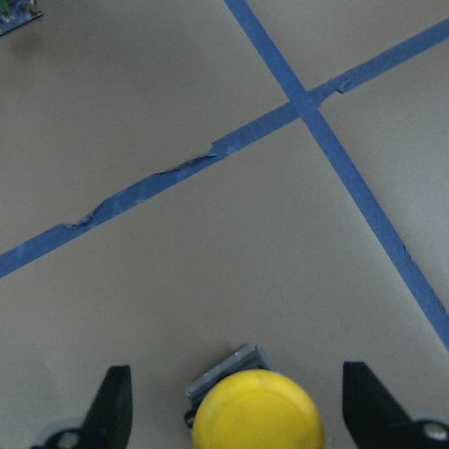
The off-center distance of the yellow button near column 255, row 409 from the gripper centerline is 0.004 m to the right.
